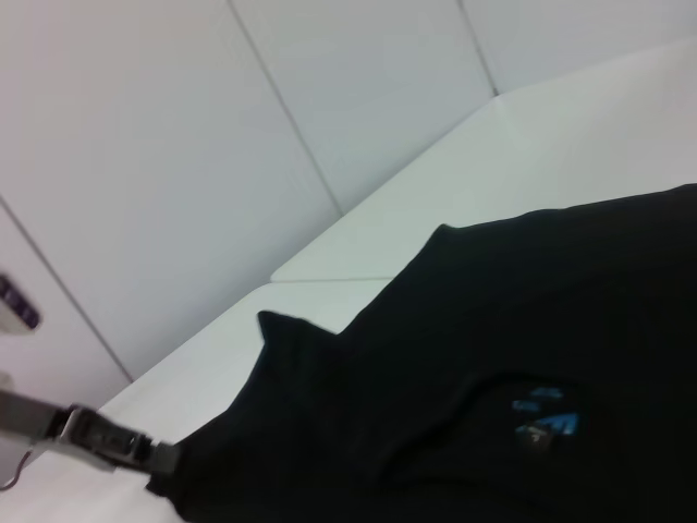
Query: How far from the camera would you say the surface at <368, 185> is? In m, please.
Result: Around 1.074 m
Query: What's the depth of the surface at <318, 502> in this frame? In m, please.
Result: Around 0.419 m
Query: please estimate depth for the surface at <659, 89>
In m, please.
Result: Around 0.806 m
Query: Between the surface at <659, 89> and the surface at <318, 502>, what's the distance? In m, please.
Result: Around 0.658 m
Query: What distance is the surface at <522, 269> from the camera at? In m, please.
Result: Around 0.563 m
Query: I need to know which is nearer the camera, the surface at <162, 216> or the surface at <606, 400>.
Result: The surface at <606, 400>
